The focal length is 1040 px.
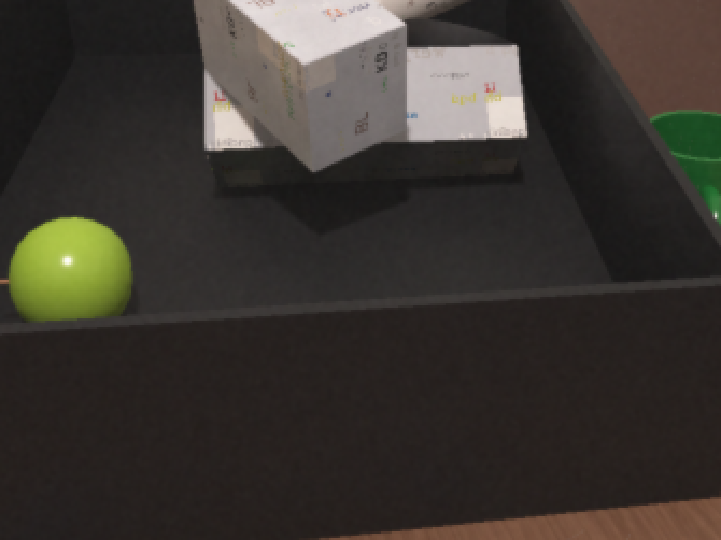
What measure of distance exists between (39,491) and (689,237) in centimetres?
30.0

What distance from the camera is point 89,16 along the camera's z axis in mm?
950

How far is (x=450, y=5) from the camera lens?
32.25 inches

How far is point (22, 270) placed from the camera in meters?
0.570

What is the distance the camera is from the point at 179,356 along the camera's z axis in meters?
0.416

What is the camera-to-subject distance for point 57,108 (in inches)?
34.32

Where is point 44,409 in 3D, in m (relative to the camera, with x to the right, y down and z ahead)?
(-0.118, 0.053, 0.427)

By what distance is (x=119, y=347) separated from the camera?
0.413m

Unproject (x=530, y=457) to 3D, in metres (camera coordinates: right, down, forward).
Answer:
(0.075, 0.082, 0.455)

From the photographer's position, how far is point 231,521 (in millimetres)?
464

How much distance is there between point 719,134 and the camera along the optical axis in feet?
1.925

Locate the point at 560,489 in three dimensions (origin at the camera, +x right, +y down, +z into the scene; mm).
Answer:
(90, 98, 466)

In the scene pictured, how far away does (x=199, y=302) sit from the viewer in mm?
629
